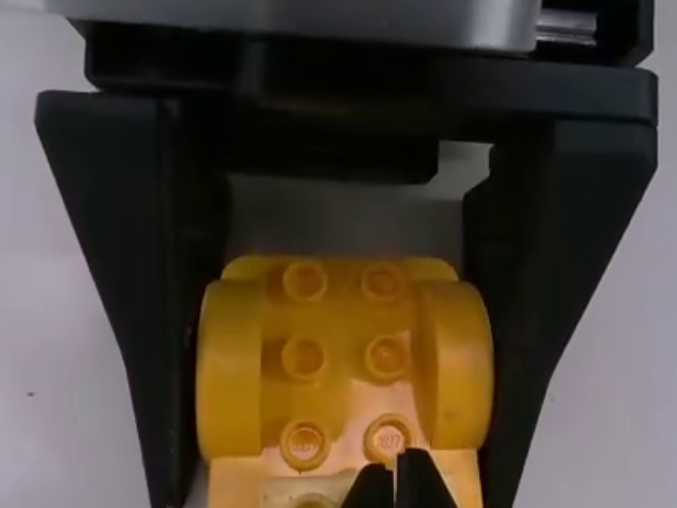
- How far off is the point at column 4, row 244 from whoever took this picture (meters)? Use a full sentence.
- The range from the camera to the point at column 4, row 244 is 0.156 m.
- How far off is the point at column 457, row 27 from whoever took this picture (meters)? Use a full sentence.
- From the viewpoint of this photo, the point at column 457, row 27 is 0.062 m away.
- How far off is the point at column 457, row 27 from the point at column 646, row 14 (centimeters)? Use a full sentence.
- Taking depth into account, the point at column 646, row 14 and the point at column 457, row 27 are 6.0 cm apart.
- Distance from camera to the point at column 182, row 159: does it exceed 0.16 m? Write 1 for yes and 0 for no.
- 0
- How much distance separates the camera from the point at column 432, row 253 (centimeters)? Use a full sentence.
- The estimated depth of the point at column 432, row 253 from the camera is 16.4 cm.
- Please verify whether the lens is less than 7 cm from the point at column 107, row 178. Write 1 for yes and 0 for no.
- 0
